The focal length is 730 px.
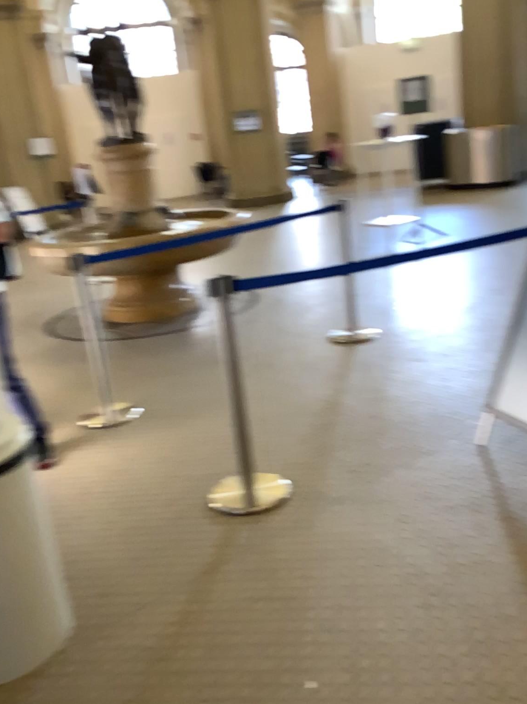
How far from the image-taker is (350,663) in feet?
6.89

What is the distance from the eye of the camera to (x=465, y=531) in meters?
2.68

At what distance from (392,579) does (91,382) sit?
294 cm

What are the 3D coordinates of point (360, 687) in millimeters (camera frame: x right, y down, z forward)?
(269, 923, 2006)

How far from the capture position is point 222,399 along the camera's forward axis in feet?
14.4

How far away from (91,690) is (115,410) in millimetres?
2299

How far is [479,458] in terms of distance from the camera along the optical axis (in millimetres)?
3216

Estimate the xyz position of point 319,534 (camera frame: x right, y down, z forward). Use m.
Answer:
(0.21, 0.70, 2.78)

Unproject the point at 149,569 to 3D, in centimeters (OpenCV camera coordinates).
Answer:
(-42, 80, 268)

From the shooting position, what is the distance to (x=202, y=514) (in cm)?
303

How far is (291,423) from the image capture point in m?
3.81

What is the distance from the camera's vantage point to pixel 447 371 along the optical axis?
14.2 feet

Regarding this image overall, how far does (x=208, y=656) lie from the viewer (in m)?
2.19

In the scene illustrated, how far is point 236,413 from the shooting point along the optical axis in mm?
2882

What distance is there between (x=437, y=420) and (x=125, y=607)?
1883 millimetres
